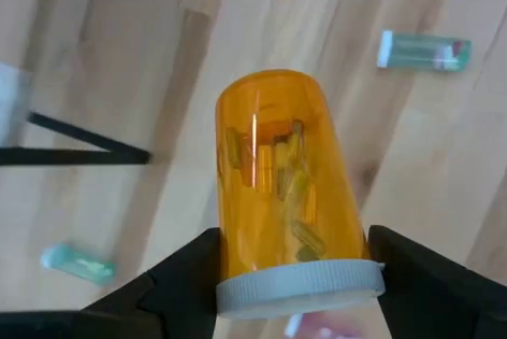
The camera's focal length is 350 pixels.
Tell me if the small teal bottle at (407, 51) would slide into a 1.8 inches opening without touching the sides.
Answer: Yes.
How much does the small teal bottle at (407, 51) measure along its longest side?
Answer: around 2.6 inches
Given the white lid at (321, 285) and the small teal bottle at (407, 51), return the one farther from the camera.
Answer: The small teal bottle, it's more distant.
